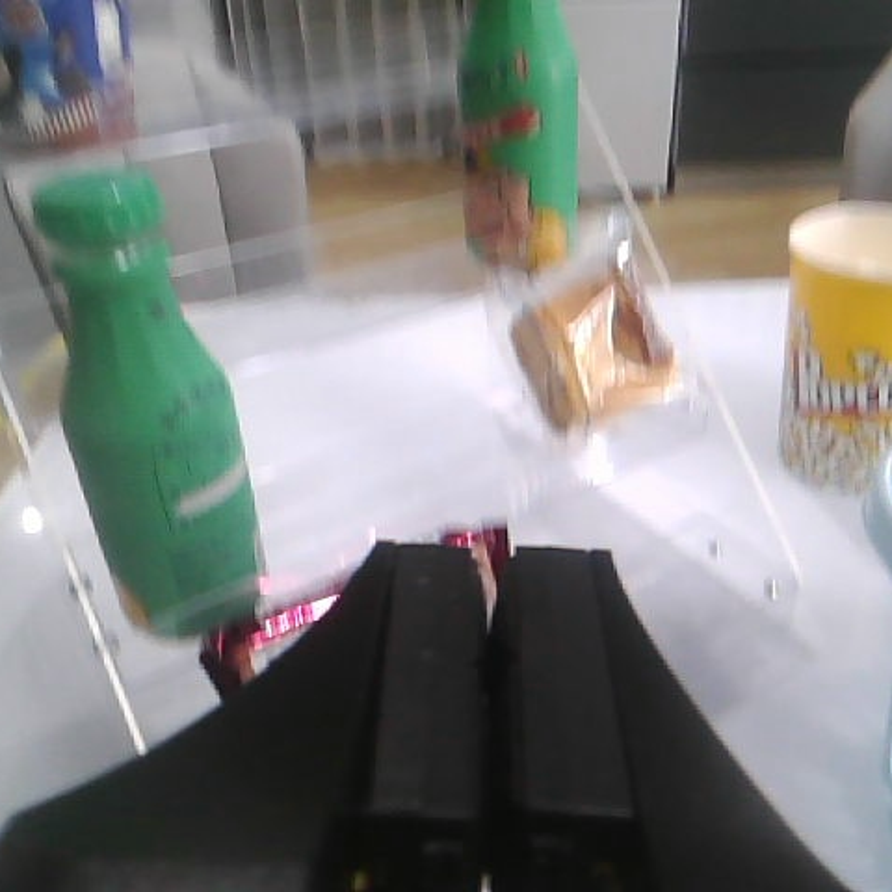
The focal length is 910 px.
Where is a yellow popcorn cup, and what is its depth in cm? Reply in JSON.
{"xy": [883, 274], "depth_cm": 54.3}
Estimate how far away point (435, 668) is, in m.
0.09
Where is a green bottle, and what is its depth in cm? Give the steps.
Pixel: (151, 428)
Edge pixels: (88, 175), (202, 631)
Span in the image = √((202 - 88)² + (631 - 175)²) = 470 px
True span ≈ 19.1 cm
Depth = focal length · true span / span in the image = 910 · 19.1 / 470 = 37.0 cm
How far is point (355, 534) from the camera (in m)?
0.62
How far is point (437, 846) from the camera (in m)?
0.07
